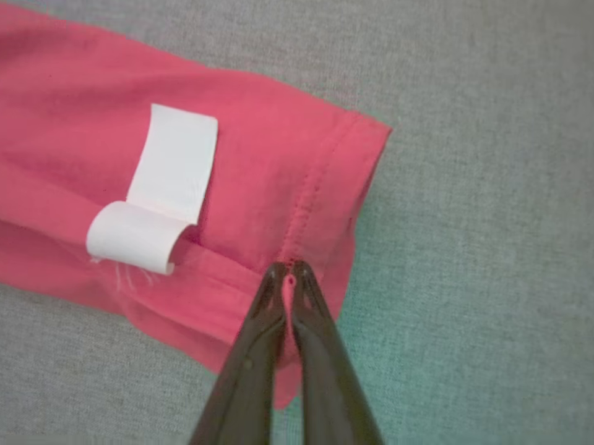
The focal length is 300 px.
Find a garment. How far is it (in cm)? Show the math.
Location: (24, 90)
Endpoints: (72, 300), (146, 46)
Span in the image = sqrt((146 - 72)^2 + (300 - 46)^2) = 265 px
Physical span ≈ 11.6 cm
Depth = focal length * physical span / span in the image = 300 * 11.6 / 265 = 13.1 cm
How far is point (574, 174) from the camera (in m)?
0.133
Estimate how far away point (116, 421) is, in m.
0.133
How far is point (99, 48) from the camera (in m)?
0.134
